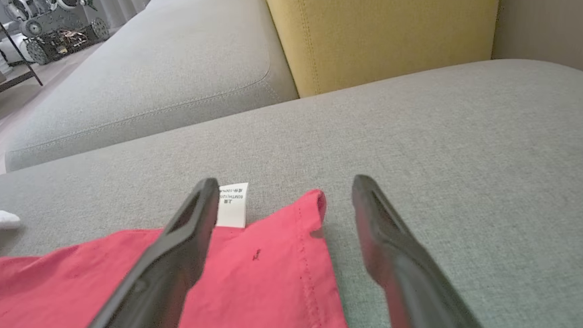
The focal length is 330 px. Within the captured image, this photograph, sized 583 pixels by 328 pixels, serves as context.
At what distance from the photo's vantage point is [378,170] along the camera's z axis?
24.8 centimetres

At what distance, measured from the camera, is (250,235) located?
206mm

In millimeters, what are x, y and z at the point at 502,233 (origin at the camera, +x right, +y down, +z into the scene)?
(120, 40, 190)

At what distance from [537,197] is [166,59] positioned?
2.122 ft

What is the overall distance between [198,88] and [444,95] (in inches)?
15.58

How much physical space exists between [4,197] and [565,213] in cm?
49.4

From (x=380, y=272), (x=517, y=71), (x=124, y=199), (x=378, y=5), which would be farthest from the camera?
(x=378, y=5)

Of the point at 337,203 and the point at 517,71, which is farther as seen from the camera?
the point at 517,71

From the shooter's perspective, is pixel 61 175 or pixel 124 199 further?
pixel 61 175

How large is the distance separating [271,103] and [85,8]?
124.69 inches

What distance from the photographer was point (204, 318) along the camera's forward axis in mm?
173

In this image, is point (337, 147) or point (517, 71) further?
point (517, 71)

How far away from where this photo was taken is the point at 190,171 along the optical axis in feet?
0.977

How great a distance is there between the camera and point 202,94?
557mm

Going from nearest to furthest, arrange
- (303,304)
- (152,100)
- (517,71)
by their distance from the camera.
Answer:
(303,304)
(517,71)
(152,100)

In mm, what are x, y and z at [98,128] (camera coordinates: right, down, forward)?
(-334, -62, 557)

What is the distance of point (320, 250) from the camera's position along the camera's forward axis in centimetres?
17.6

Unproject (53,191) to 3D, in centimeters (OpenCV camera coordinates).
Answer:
(-24.2, 2.8, 32.6)

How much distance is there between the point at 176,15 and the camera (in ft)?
3.227

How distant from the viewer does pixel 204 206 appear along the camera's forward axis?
0.304ft

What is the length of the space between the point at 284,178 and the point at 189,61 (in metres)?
0.459

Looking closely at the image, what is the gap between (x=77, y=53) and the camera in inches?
109.28

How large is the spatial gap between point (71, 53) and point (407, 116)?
131.22 inches
